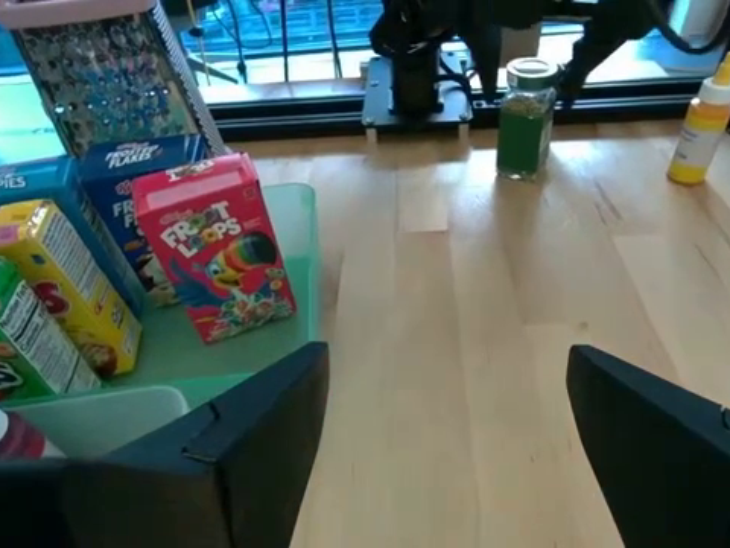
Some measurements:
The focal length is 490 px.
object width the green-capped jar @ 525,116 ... 5.0 centimetres
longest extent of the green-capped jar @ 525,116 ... 11.1 centimetres
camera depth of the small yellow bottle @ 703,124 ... 44.2 centimetres
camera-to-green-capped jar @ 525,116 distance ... 45.5 centimetres
